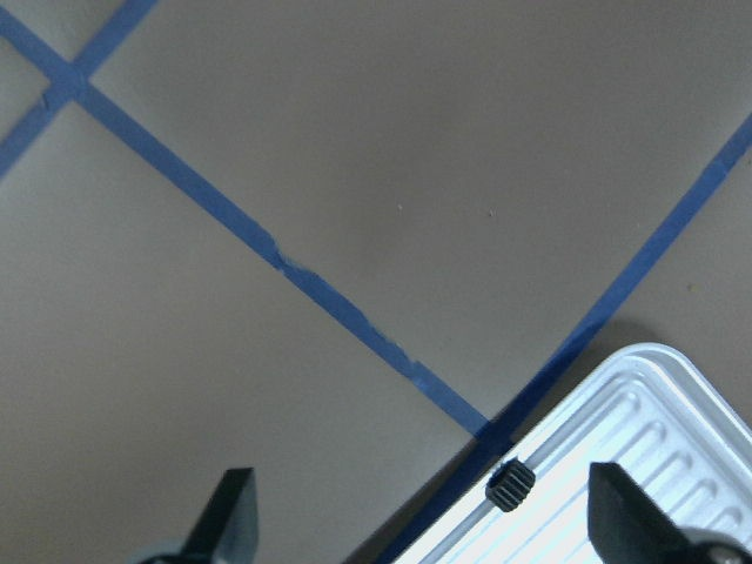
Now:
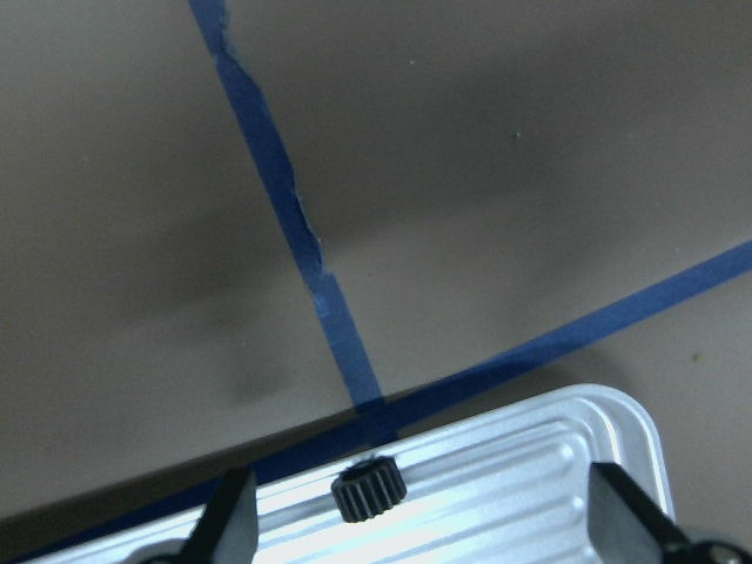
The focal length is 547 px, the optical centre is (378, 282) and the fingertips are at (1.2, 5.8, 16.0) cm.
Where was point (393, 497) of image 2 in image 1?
[527, 484]
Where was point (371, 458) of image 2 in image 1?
[502, 465]
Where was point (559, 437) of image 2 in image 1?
[621, 388]
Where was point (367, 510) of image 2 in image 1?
[515, 499]
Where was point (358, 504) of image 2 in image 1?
[508, 498]
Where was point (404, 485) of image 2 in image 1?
[532, 472]
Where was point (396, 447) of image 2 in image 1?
[514, 450]
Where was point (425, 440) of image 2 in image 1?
[531, 436]
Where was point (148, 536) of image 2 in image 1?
out of view
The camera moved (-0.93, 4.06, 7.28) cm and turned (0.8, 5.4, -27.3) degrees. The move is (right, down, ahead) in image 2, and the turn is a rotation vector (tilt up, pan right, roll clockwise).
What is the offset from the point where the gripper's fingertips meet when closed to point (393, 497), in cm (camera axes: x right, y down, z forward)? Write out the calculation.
In image 1: (527, 484)
Lens distortion: small
Without the rotation = (527, 484) rotated by (-0.8, -5.4, 27.3) degrees = (366, 524)
Disparity in x = 366 - 393 = -27 px
Pixels from centre = 366 - 378 = -12 px
Depth = (focal length * move right - pixels from centre * move ahead) / disparity = (547 * (-0.93) - (-12) * 7.28) / (-27) = (-508.71 - (-87.36)) / (-27) = -421.35 / (-27) = 15.6 cm
Right of the camera = (x - centre x) * depth / focal length = (393 - 378) * 15.6 / 547 = 0.4 cm
Down from the camera = (y - centre y) * depth / focal length = (497 - 282) * 15.6 / 547 = 6.1 cm
Offset = (right, down, depth) - fingertips = (0.4, 6.1, 15.6) - (1.2, 5.8, 16.0) = (-0.8, 0.3, -0.4) cm
Is that point where the fingertips would close? yes
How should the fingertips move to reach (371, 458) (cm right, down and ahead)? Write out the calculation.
In image 1: (502, 465)
Lens distortion: small
Without the rotation = (502, 465) rotated by (-0.8, -5.4, 27.3) degrees = (353, 496)
Disparity in y = 496 - 458 = 38 px
Pixels from centre = 496 - 282 = 214 px
Depth = (focal length * move down - pixels from centre * move ahead) / disparity = (547 * 4.06 - 214 * 7.28) / 38 = (2220.82 - 1557.92) / 38 = 662.9 / 38 = 17.4 cm
Right of the camera = (x - centre x) * depth / focal length = (371 - 378) * 17.4 / 547 = -0.2 cm
Down from the camera = (y - centre y) * depth / focal length = (458 - 282) * 17.4 / 547 = 5.6 cm
Offset = (right, down, depth) - fingertips = (-0.2, 5.6, 17.4) - (1.2, 5.8, 16.0) = (-1.4, -0.2, 1.4) cm
Is that point where the fingertips would close? maybe
